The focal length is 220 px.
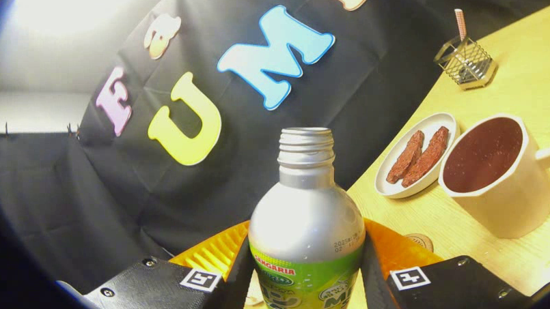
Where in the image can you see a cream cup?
(497, 191)

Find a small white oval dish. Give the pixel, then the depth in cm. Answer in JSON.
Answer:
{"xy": [394, 184], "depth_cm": 34.5}

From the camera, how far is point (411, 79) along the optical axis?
0.54 m

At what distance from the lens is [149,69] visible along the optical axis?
0.76 metres

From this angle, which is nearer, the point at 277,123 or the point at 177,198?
the point at 277,123

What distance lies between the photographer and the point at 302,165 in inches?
4.03

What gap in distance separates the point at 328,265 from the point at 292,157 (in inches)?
2.50

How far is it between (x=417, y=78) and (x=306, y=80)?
34.3 cm

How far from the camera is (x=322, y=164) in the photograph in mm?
103

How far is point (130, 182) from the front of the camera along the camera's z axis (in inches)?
33.94

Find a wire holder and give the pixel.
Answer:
(466,62)

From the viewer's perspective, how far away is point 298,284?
0.10 metres

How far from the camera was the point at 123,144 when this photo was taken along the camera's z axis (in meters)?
0.85

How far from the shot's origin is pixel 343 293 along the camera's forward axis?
10.6cm

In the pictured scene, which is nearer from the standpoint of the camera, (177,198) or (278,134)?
(278,134)

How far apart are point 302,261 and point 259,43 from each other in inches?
28.32

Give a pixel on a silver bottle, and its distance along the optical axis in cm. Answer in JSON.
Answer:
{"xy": [306, 218], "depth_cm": 9.8}

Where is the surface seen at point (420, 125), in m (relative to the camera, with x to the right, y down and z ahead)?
(0.299, -0.064, 0.389)

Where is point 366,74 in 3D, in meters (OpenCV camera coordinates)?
(0.263, -0.265, 0.573)

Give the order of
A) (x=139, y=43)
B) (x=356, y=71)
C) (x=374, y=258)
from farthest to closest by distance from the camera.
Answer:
(x=139, y=43)
(x=356, y=71)
(x=374, y=258)

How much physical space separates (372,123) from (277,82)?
314 mm
